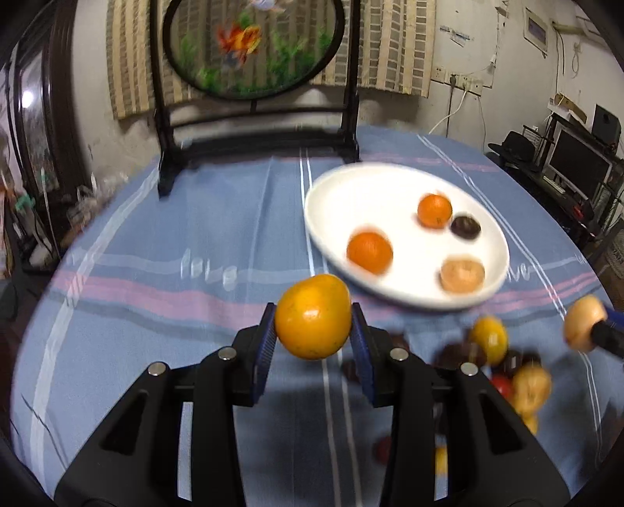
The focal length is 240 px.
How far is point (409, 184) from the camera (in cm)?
33.7
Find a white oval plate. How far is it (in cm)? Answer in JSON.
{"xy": [339, 188], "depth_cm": 31.5}
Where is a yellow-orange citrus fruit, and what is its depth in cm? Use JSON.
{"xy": [313, 317], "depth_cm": 9.6}
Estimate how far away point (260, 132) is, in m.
0.386
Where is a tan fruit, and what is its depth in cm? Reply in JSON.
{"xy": [463, 275], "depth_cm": 18.2}
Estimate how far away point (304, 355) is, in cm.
9.6
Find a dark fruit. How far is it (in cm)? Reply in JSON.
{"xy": [465, 226], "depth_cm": 25.5}
